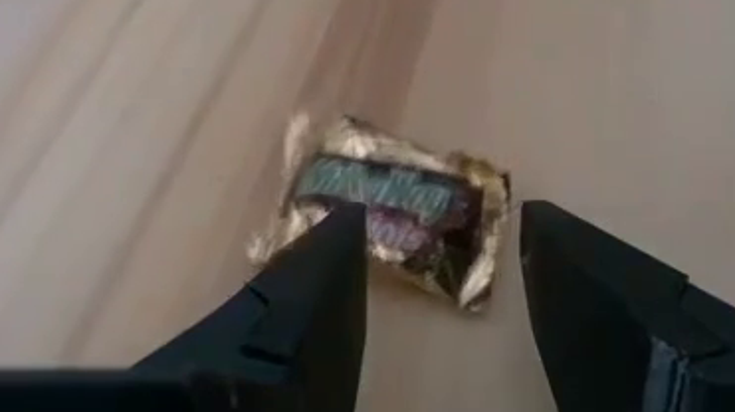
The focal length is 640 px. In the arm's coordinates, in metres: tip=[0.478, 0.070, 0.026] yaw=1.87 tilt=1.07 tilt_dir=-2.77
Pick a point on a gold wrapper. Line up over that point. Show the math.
Gold wrapper: pixel (432, 195)
Going straight down, the gripper lands at: (441, 270)
Offset right in the picture: about 0.000 m
Offset up in the picture: about 0.014 m
Picture right, in the arm's axes = (cos(yaw), sin(yaw)) = (cos(1.87), sin(1.87)) = (-0.295, 0.956)
Picture up, in the arm's axes = (-sin(yaw), cos(yaw)) = (-0.956, -0.295)
Move = offset right * picture right + offset up * picture up = 0.000 * (-0.295, 0.956) + 0.014 * (-0.956, -0.295) = (-0.013, -0.004) m
Target = tip + move = (0.478, 0.070) + (-0.013, -0.004) = (0.465, 0.066) m
Length of the move = sqrt((-0.013)^2 + (-0.004)^2) = 0.014 m
Already lined up (within 0.02 m)? 0.014 < 0.02, so yes
